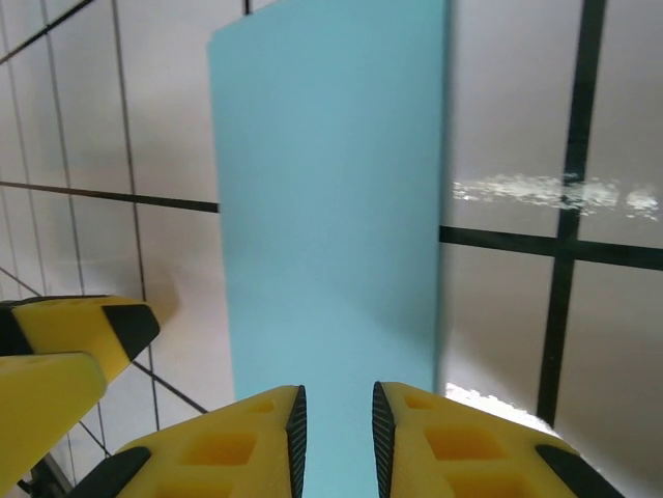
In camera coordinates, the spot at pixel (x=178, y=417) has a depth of 22cm.
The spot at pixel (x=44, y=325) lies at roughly 18cm from the camera.
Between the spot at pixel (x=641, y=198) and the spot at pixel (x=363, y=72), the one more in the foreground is the spot at pixel (x=641, y=198).
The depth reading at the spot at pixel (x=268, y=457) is 6cm.
